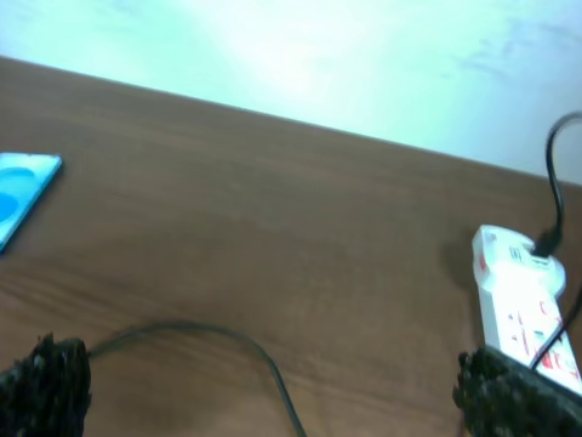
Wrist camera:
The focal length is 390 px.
1. How far back from the lens is pixel (314, 266)?
[A] 39.7cm [B] 75.2cm
[A]
2. Checking: how far is pixel (23, 247) from my camera right now?
[A] 23.6cm [B] 36.6cm
[B]
3. i need the depth for pixel (189, 313)
[A] 16.7cm [B] 33.7cm
[B]
4. Figure out whether pixel (290, 369) or pixel (525, 94) is nearer the camera.
[A] pixel (290, 369) [B] pixel (525, 94)
[A]
5. Determine whether pixel (110, 191) or pixel (161, 347) is closer to the camera.
[A] pixel (161, 347) [B] pixel (110, 191)
[A]
6. Estimate, in the real 3D scene, the distance from pixel (161, 347) to pixel (110, 191).
[A] 13.4cm [B] 21.4cm
[B]
